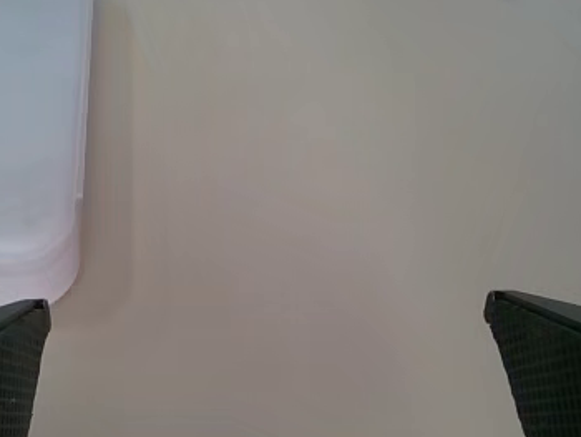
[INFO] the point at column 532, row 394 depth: 9 cm
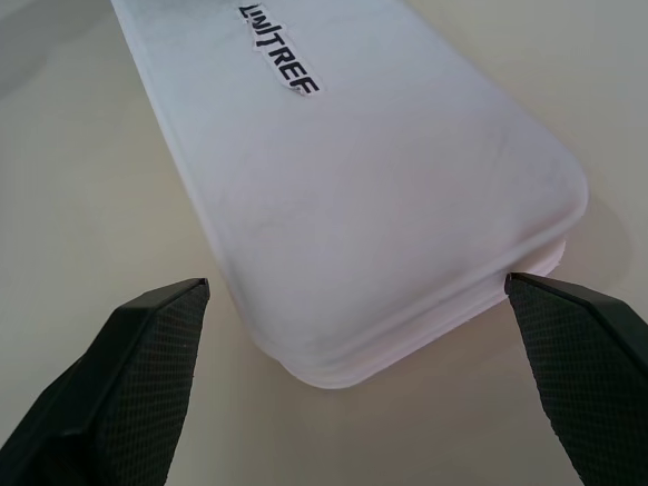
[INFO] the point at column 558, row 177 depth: 10 cm
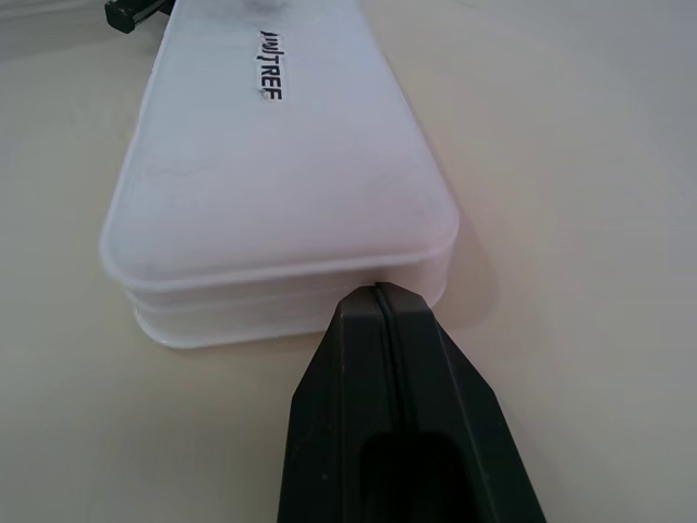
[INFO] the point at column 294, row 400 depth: 7 cm
